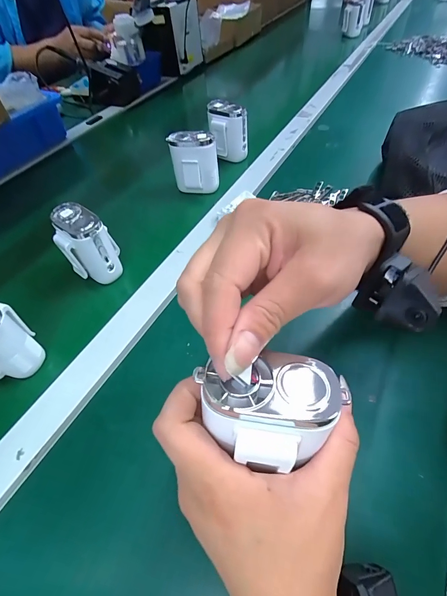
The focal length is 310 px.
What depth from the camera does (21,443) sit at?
0.269 m

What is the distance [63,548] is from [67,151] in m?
0.718

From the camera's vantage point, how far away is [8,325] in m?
0.276

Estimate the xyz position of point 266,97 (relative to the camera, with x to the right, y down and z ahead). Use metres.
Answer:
(0.166, -0.778, 1.201)

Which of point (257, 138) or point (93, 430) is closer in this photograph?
point (93, 430)

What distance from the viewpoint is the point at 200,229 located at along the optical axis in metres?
0.429

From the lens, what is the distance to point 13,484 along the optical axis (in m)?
0.247

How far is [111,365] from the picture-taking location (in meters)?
0.312

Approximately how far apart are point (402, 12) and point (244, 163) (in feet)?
3.815

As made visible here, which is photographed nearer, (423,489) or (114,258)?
(423,489)

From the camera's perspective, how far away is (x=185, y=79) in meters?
0.897

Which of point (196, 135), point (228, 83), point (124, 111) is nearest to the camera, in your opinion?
point (196, 135)

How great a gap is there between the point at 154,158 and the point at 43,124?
326 millimetres

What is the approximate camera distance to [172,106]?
0.818 metres

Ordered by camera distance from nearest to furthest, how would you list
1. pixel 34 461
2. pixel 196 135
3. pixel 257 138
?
1. pixel 34 461
2. pixel 196 135
3. pixel 257 138

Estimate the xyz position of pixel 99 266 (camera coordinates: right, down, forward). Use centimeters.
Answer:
(-14.8, -3.8, 36.9)

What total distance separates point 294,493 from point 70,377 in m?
0.244

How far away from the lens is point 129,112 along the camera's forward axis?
0.795m

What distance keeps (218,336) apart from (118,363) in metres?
0.210

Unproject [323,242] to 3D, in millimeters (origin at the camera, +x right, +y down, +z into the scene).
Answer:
(49, -27, 150)

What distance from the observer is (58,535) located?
224 millimetres

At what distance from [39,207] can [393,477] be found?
2.185 feet

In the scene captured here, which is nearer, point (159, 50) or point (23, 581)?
point (23, 581)
